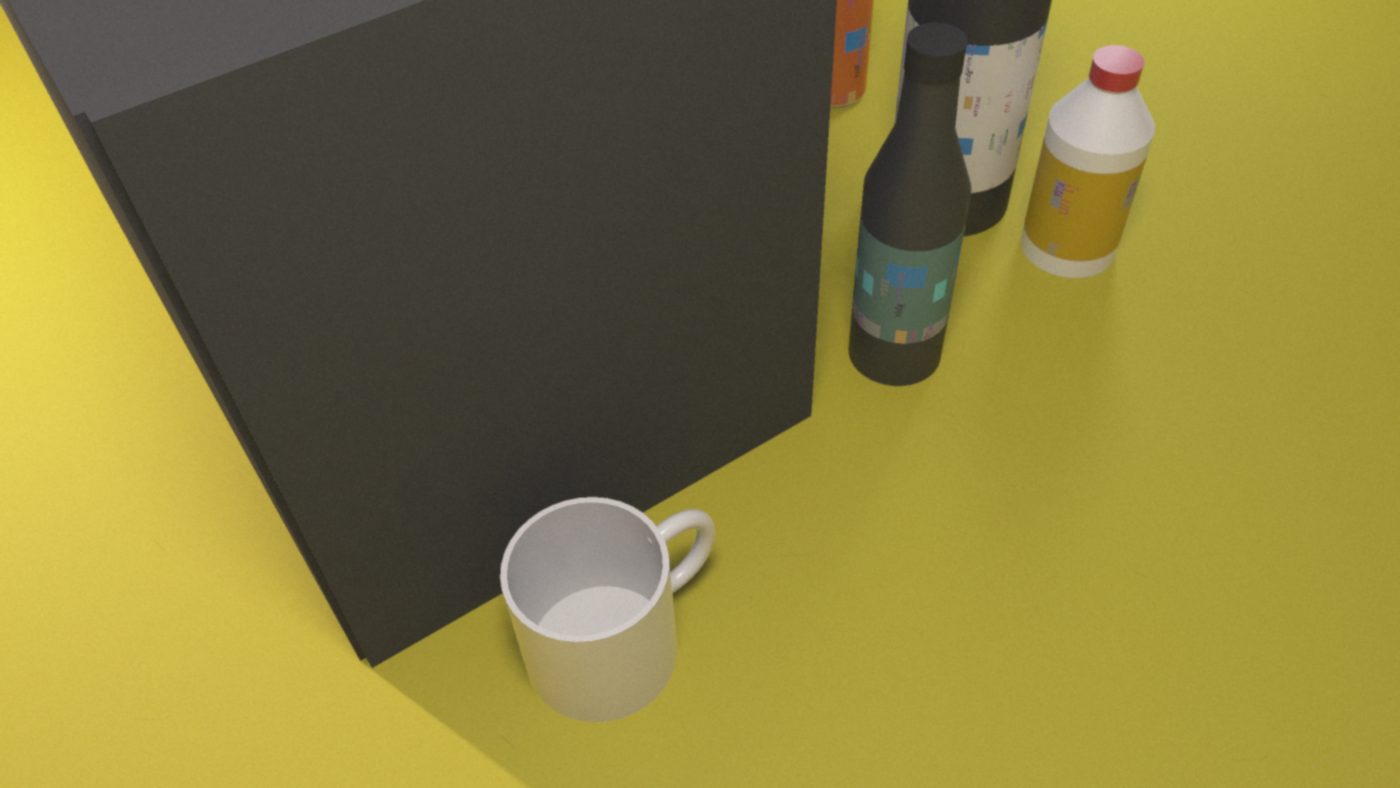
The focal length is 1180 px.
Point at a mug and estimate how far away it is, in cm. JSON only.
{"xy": [596, 592], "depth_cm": 65.1}
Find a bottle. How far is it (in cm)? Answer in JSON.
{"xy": [912, 219], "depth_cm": 64.3}
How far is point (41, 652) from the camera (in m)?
0.643
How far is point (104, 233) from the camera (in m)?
0.868
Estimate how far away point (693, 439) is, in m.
0.672
